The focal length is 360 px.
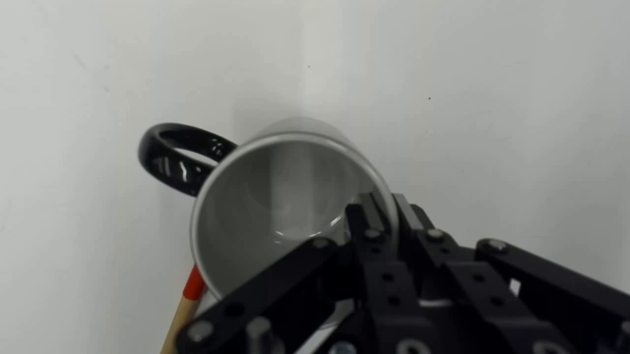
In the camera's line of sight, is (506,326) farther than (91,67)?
No

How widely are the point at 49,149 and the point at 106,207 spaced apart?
58 millimetres

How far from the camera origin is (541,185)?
0.341 m

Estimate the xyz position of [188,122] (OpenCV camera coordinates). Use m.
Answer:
(-0.101, -0.044, 0.283)

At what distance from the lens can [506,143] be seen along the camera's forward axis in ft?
1.074

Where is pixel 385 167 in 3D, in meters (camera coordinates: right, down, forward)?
(0.059, -0.010, 0.315)

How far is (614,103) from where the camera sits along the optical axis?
33.4 cm

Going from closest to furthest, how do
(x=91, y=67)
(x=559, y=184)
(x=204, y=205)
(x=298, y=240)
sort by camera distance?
(x=204, y=205), (x=298, y=240), (x=91, y=67), (x=559, y=184)

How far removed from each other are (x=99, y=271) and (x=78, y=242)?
2.8cm

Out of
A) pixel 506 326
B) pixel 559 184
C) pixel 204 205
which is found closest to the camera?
pixel 506 326

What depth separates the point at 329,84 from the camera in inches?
11.59

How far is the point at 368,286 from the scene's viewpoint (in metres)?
0.096

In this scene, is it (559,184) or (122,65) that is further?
(559,184)

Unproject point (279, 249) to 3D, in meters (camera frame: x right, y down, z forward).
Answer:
(-0.023, 0.043, 0.218)

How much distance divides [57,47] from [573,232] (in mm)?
472

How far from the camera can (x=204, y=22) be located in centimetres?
27.1

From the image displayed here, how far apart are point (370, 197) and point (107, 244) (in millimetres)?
235

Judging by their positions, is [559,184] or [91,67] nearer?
[91,67]

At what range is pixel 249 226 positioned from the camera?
21.2 centimetres

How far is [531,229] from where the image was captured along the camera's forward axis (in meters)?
0.349

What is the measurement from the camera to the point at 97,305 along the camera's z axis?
0.298 meters

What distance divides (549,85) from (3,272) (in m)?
0.479

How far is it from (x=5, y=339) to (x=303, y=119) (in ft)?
0.977
